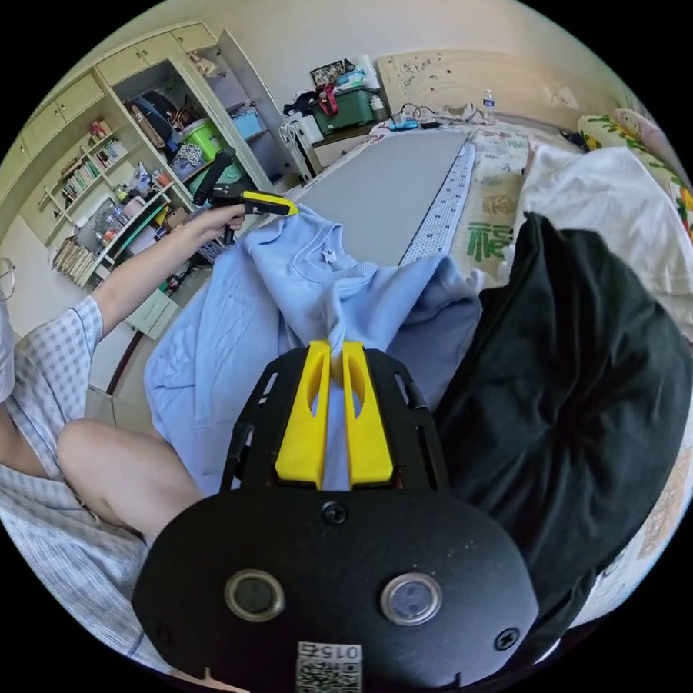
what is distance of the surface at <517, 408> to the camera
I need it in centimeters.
13.1 cm.
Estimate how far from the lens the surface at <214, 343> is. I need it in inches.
15.6 in.
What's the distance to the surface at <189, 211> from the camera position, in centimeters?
178.9 cm.
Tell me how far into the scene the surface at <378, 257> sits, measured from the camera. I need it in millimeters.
386 mm.
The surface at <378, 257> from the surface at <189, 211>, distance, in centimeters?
266.9 cm.
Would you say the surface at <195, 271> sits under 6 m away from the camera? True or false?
True.
